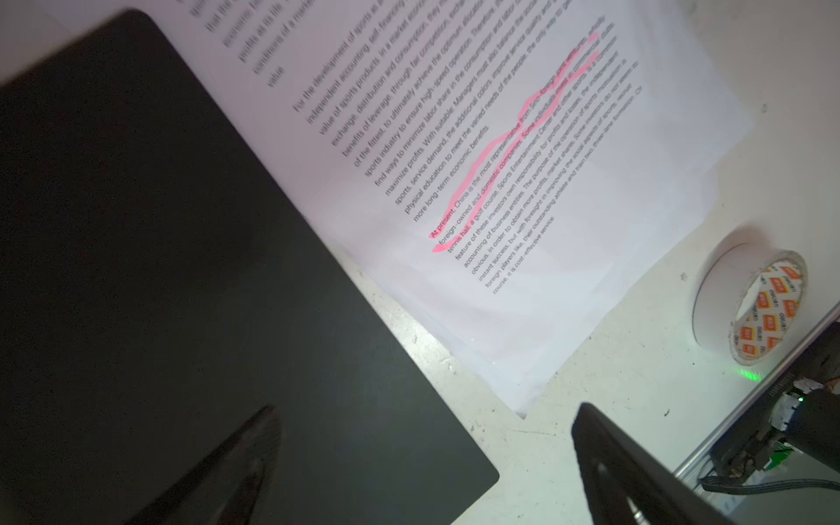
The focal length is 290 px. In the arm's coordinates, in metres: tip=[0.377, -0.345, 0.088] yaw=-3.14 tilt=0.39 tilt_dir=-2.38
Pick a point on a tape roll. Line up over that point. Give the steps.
Tape roll: pixel (727, 323)
Spot straight below the gripper: (381, 330)
Gap right in the picture ≈ 0.256 m
Gap up in the picture ≈ -0.019 m (as if seen from straight overhead; perspective puts the point's pixel above the landing spot)
Picture right, in the arm's axes = (cos(yaw), sin(yaw)) = (cos(-3.14), sin(-3.14)) = (-1.000, -0.002)
Picture up, in the arm's axes = (-sin(yaw), cos(yaw)) = (0.002, -1.000)
Move = gap right × picture right + gap up × picture up = 0.256 × (-1.000, -0.002) + (-0.019) × (0.002, -1.000) = (-0.256, 0.018) m
Goal = tip + move = (0.377, -0.345) + (-0.256, 0.018) = (0.121, -0.327) m
Distance to move = √((-0.256)² + 0.018²) = 0.257 m
Lined up to begin with (within 0.02 m)? 0.257 ≥ 0.02, so no
